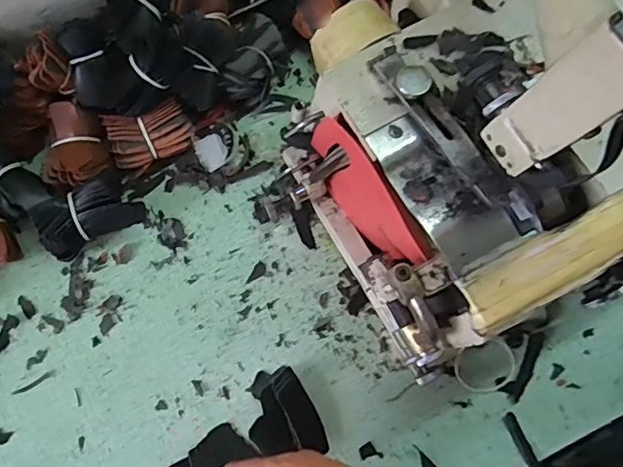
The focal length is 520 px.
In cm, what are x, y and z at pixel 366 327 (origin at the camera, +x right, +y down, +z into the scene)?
(4.6, 8.5, 49.0)

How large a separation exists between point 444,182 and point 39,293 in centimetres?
36.3

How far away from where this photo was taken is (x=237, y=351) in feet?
1.533

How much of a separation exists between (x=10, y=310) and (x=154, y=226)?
15.3cm

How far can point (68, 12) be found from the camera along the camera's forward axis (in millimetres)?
471

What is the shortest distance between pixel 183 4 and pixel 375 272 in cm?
32.5

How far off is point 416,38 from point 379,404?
30.4cm

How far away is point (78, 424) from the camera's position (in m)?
0.434

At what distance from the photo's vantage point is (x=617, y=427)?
519 millimetres

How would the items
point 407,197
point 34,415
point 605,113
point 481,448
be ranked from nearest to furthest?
point 605,113 < point 407,197 < point 34,415 < point 481,448

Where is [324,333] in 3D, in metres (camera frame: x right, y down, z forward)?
(0.008, 0.090, 0.483)

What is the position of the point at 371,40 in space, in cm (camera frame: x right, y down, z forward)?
(4.2, -14.3, 39.0)

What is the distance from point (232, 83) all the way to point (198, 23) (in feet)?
0.203

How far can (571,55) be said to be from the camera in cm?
25.5

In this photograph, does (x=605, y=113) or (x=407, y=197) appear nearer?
(x=605, y=113)

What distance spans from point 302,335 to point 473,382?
154 mm

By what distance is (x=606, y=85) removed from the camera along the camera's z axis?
0.247 metres

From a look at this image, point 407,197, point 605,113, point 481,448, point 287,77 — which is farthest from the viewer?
point 287,77

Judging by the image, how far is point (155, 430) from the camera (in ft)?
1.447

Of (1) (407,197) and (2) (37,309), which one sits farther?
(2) (37,309)

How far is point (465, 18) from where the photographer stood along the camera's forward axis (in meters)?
0.410

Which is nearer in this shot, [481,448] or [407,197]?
[407,197]

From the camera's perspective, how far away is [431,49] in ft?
1.303
